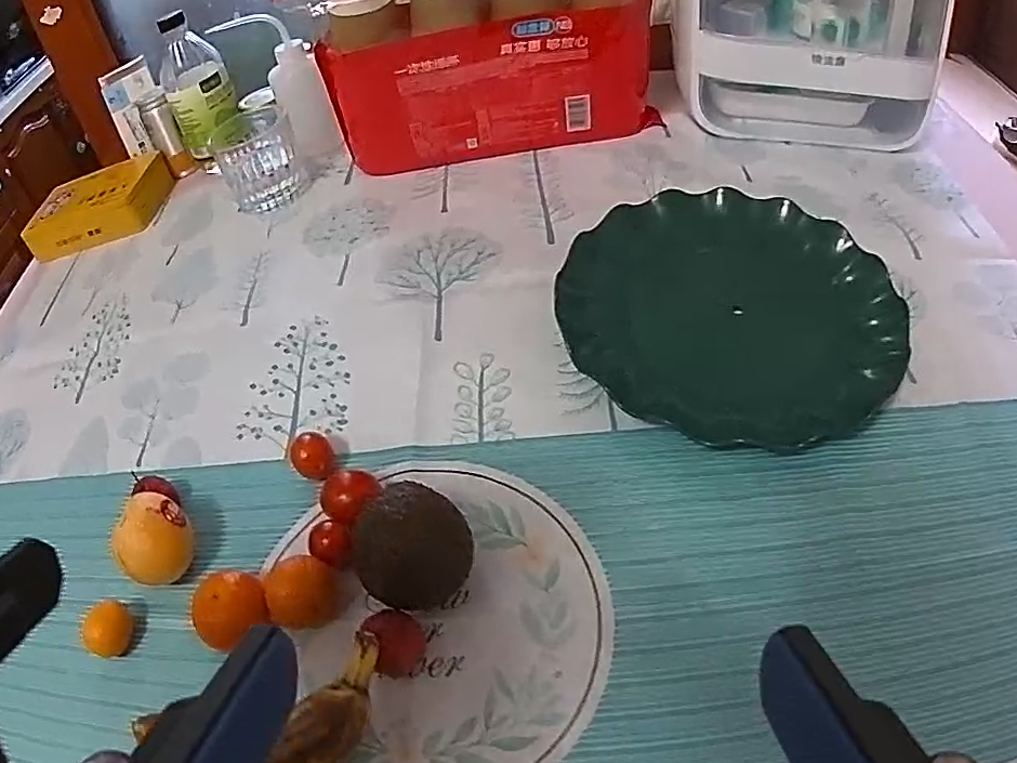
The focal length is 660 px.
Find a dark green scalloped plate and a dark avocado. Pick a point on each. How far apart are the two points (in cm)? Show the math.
Dark green scalloped plate: pixel (732, 318), depth: about 42.2 cm
Dark avocado: pixel (408, 538), depth: about 31.4 cm
Offset in the image plane: about 23.5 cm
Depth offset = 42.2 - 31.4 = 10.8 cm
Distance = sqrt(offset in the image plane^2 + depth offset^2) = sqrt(23.5^2 + 10.8^2) = 25.9 cm
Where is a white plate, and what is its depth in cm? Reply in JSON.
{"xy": [504, 695], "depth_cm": 31.2}
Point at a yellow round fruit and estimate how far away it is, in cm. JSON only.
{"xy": [149, 538], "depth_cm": 33.3}
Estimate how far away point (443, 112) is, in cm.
52.4
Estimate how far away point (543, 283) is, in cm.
47.1
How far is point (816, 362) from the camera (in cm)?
39.3
